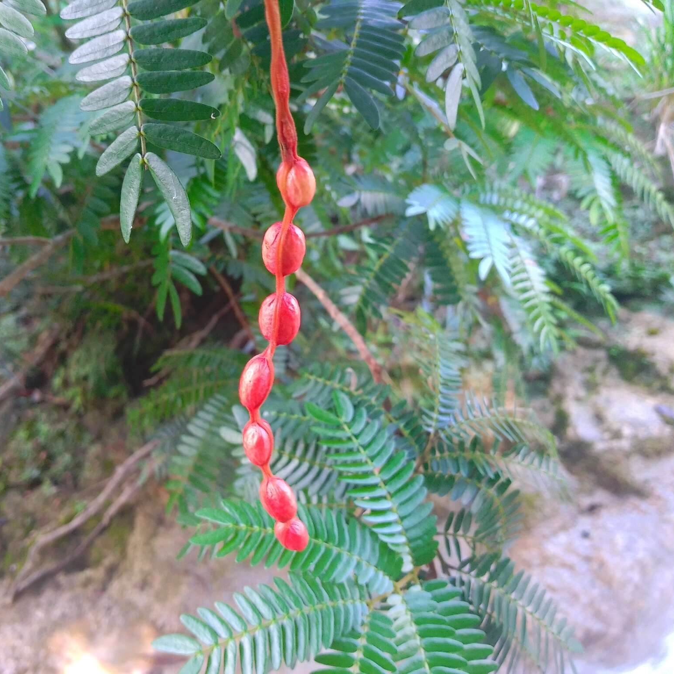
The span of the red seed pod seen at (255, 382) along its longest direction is 12 mm.
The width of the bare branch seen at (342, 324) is 5 mm.
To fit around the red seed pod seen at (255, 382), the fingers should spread 7 mm.
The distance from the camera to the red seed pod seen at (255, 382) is 117 mm.
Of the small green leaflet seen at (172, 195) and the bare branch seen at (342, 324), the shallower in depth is the small green leaflet.
